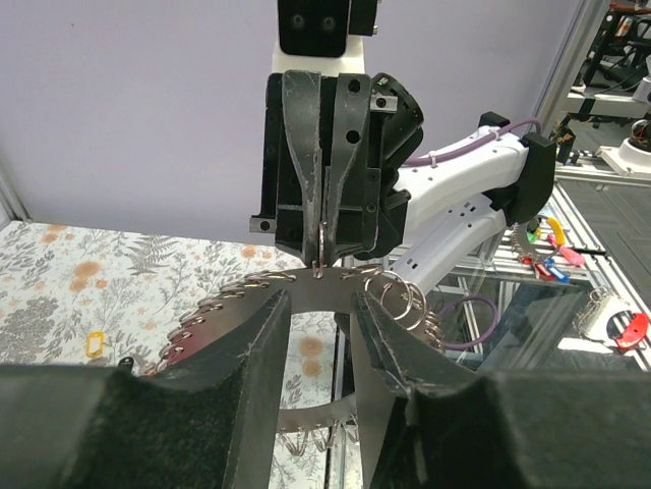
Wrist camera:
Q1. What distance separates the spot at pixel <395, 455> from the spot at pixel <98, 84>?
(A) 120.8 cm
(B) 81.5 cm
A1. (B) 81.5 cm

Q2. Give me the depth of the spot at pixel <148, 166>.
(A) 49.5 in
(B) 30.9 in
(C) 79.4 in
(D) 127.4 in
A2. (B) 30.9 in

